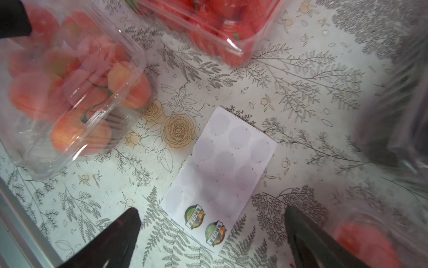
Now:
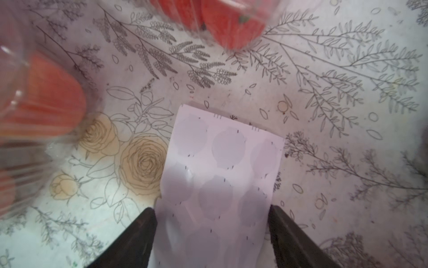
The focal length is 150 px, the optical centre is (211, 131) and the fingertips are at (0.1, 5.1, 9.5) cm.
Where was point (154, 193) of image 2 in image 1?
[181, 147]
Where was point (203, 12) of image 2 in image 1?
[216, 48]
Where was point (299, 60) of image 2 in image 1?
[277, 74]
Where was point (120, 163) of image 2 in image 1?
[163, 128]
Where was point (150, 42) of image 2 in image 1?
[187, 62]
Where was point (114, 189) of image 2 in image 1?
[159, 143]
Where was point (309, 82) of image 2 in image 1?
[282, 87]
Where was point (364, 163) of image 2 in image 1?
[318, 140]
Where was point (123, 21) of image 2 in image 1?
[173, 50]
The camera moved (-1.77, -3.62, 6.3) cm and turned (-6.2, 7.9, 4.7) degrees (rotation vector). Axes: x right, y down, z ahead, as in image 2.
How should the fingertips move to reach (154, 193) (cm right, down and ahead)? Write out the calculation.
Match in image 1: (181, 147)
Lens distortion: small
Without the rotation = (181, 147) rotated by (6.2, -7.9, -4.7) degrees = (160, 134)
Shift in y = 134 − 193 = -59 px
Pixels from centre = 134 − 131 = 3 px
Depth = (focal length × move down − pixels from centre × move ahead) / shift = (150 × (-3.62) − 3 × 6.3) / (-59) = (-543 − 18.9) / (-59) = -561.9 / (-59) = 9.5 cm
Right of the camera ≈ -3.6 cm
Down from the camera ≈ 3.7 cm
Offset = (right, down, depth) − fingertips = (-3.6, 3.7, 9.5) − (0.1, 5.1, 9.5) = (-3.7, -1.4, 0.0) cm
Between the fingers? maybe
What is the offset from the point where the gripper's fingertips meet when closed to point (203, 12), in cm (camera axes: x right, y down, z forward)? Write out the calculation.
Match in image 1: (216, 48)
Lens distortion: small
Without the rotation = (216, 48) rotated by (6.2, -7.9, -4.7) degrees = (187, 25)
Shift in x = 187 − 203 = -16 px
Pixels from centre = 187 − 211 = -24 px
Depth = (focal length × move right − pixels from centre × move ahead) / shift = (150 × (-1.77) − (-24) × 6.3) / (-16) = (-265.5 − (-151.2)) / (-16) = -114.3 / (-16) = 7.1 cm
Right of the camera ≈ -0.4 cm
Down from the camera ≈ -5.2 cm
Offset = (right, down, depth) − fingertips = (-0.4, -5.2, 7.1) − (0.1, 5.1, 9.5) = (-0.5, -10.3, -2.4) cm
Between the fingers? no
